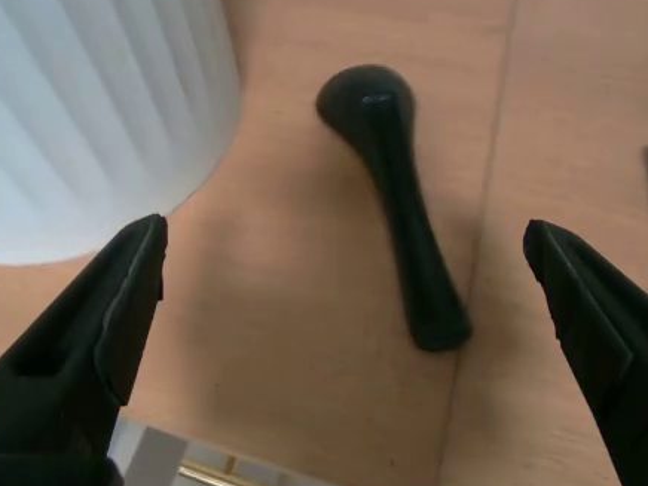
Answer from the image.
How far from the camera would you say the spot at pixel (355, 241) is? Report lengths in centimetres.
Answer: 23.0 cm
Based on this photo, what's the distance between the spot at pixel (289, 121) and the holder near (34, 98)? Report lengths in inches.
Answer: 5.4 in
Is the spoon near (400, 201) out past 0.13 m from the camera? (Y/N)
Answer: Y
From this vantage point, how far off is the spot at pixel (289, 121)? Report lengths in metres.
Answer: 0.266 m
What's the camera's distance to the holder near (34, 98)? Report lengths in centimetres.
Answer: 15.2 cm
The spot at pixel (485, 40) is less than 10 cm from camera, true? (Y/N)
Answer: N
